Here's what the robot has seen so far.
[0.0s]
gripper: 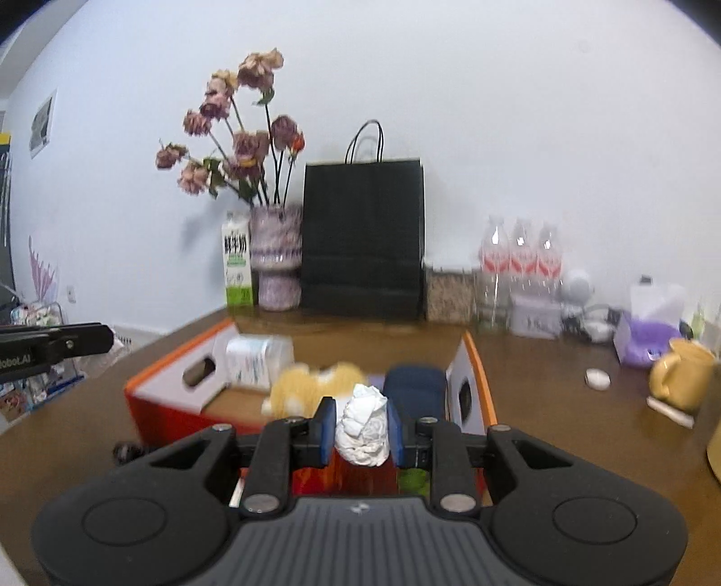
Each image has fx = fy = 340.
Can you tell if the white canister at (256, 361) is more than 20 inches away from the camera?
no
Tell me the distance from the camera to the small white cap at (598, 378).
16.0 inches
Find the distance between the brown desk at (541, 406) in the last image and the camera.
14.5 inches
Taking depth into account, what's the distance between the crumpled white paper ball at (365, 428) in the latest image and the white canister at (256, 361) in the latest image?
11.7 inches
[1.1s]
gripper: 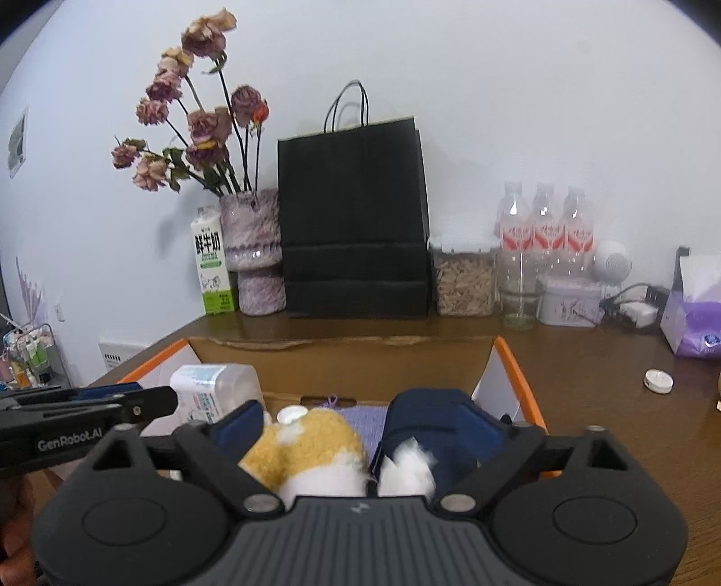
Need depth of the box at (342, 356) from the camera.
12.4 inches
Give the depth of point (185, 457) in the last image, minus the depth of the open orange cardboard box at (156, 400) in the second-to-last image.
-6.9 inches
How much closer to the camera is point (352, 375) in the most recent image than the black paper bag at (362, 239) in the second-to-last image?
13.8 inches
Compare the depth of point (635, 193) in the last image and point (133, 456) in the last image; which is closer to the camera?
point (133, 456) in the last image
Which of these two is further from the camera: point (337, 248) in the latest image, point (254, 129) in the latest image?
point (337, 248) in the latest image
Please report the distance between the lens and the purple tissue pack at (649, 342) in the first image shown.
17.1 inches
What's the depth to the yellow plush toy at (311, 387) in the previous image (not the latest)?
12.5 inches
